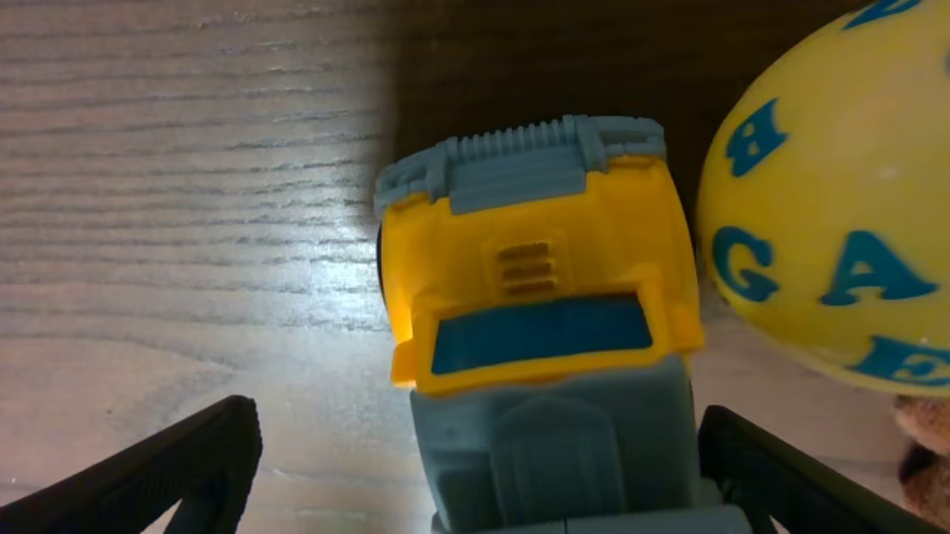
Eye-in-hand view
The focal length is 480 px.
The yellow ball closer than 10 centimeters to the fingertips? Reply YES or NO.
YES
